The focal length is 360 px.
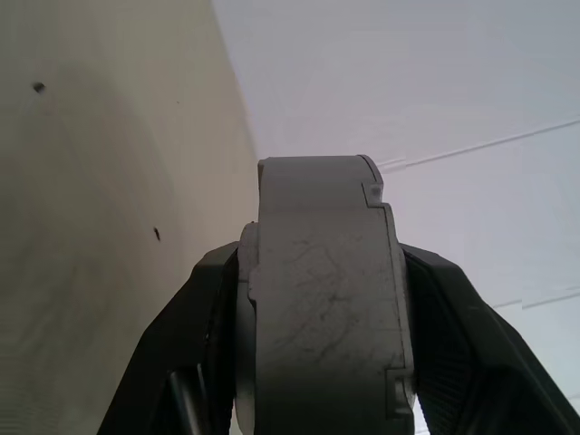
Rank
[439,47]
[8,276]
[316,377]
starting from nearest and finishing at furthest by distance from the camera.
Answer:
[316,377] < [8,276] < [439,47]

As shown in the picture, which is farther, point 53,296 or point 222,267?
point 53,296

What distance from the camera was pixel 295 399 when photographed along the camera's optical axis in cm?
6.2

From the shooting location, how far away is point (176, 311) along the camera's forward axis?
0.067 m

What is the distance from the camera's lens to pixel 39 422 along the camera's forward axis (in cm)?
8.6

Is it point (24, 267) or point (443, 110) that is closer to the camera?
point (24, 267)

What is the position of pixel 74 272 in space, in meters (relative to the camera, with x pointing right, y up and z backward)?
(-0.068, -0.016, -0.110)

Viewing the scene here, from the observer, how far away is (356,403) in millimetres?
62

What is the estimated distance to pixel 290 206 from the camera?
0.271 feet

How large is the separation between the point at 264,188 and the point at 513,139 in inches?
22.52

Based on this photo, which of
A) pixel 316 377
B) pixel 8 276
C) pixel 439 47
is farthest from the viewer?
pixel 439 47

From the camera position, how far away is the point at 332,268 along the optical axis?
0.073 meters

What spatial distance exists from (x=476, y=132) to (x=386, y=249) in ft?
1.792

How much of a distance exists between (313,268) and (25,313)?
77mm

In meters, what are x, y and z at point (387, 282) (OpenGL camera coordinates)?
(0.019, -0.012, -0.071)

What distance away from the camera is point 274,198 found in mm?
85

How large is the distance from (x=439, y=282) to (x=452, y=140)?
1.757 ft

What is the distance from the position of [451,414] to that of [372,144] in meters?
0.515

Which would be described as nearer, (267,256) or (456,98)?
(267,256)

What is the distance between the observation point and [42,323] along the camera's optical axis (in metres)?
0.095

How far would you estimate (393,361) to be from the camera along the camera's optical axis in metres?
0.065

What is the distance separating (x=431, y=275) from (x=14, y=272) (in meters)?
0.103

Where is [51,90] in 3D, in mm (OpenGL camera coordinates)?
(-84, 46, -122)
